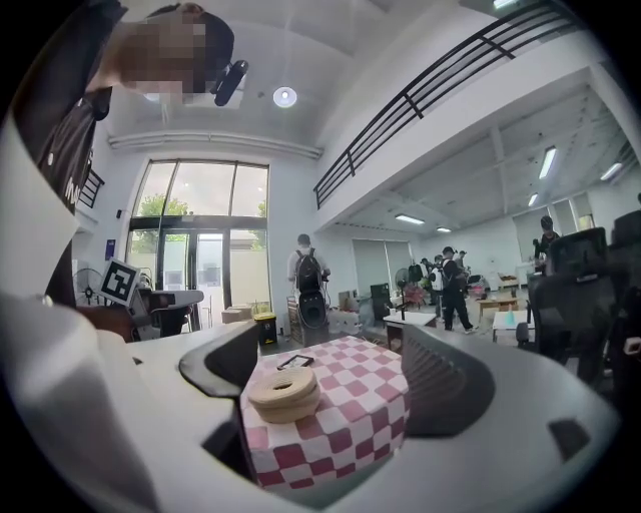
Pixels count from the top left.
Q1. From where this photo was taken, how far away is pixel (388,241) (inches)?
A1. The depth is 208.7 inches.

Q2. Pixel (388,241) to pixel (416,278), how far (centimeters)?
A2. Around 176.0 centimeters, point to point.

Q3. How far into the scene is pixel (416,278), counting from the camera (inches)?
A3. The depth is 203.1 inches.

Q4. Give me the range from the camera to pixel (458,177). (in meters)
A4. I'd estimate 2.023 meters.

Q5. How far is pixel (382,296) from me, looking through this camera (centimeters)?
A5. Depth: 408.2 centimeters.

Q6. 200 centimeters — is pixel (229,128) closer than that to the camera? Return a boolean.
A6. false

